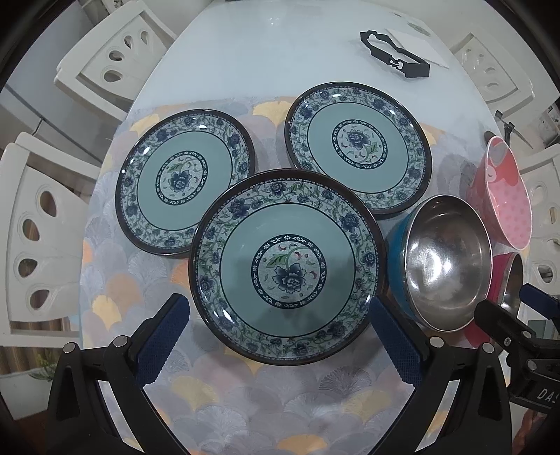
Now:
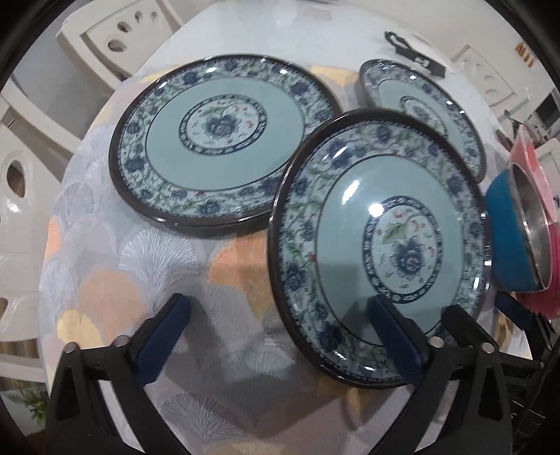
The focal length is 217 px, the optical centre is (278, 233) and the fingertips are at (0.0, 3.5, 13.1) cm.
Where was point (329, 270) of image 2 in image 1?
[227, 282]
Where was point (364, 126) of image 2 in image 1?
[259, 185]
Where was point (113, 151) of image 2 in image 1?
[118, 201]
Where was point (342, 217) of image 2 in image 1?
[239, 250]
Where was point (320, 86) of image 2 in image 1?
[246, 139]
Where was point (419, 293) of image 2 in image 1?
[300, 304]
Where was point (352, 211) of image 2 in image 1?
[246, 245]
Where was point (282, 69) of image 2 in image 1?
[223, 122]
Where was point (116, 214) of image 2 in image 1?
[124, 241]
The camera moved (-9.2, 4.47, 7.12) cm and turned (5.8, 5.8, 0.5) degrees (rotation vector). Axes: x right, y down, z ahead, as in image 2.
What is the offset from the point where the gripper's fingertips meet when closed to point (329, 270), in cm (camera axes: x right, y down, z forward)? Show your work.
Match in image 1: (227, 282)
Lens distortion: small
Without the rotation = (227, 282) rotated by (-5.8, -5.8, -0.5) degrees = (202, 308)
Parallax in x = 202 - 329 = -127 px
Pixels from centre = 202 - 278 = -76 px
Depth = (focal length * move right - pixels from centre * move ahead) / parallax = (217 * (-9.2) - (-76) * 7.12) / (-127) = (-1996.4 - (-541.12)) / (-127) = -1455.28 / (-127) = 11.5 cm
Right of the camera = (x - centre x) * depth / focal length = (329 - 278) * 11.5 / 217 = 2.7 cm
Down from the camera = (y - centre y) * depth / focal length = (270 - 233) * 11.5 / 217 = 2.0 cm
Offset = (right, down, depth) - fingertips = (2.7, 2.0, 11.5) - (0.0, 3.5, 13.1) = (2.7, -1.5, -1.6) cm
Would closing now pinch that exact spot? no
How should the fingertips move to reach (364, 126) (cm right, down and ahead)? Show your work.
Match in image 1: (259, 185)
Lens distortion: too large to triangulate
Depth ≈ 12.0 cm
Right of the camera ≈ 5.6 cm
Down from the camera ≈ -7.0 cm
Offset = (right, down, depth) - fingertips = (5.6, -7.0, 12.0) - (0.0, 3.5, 13.1) = (5.6, -10.5, -1.1) cm
Would closing now pinch that exact spot? no
